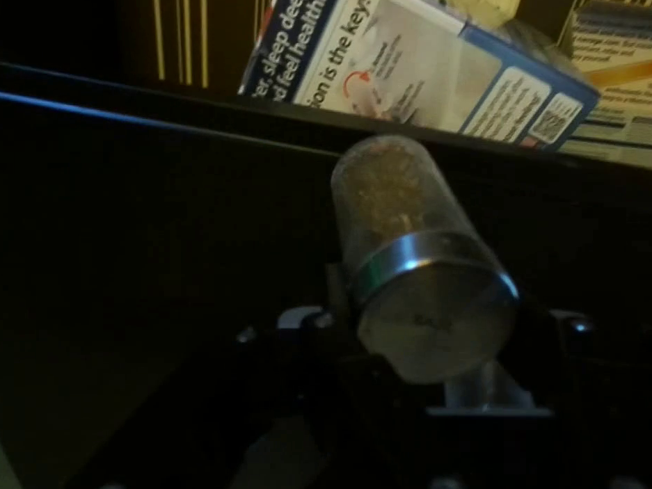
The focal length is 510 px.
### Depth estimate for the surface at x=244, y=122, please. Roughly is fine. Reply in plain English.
The surface at x=244, y=122 sits about 252 mm away.

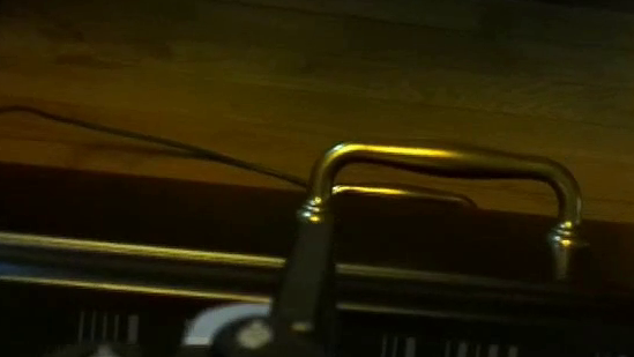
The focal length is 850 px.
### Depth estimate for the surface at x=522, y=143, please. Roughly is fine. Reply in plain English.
The surface at x=522, y=143 sits about 1372 mm away.

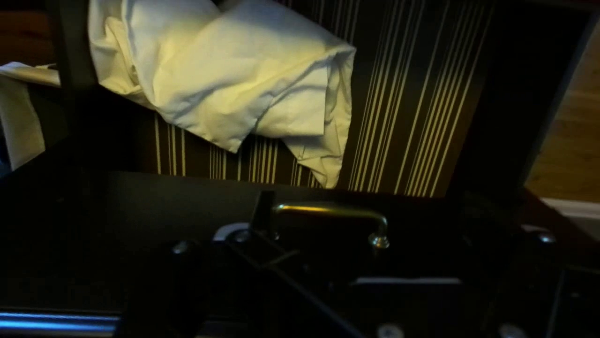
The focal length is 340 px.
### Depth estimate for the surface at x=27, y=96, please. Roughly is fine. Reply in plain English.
The surface at x=27, y=96 sits about 822 mm away.

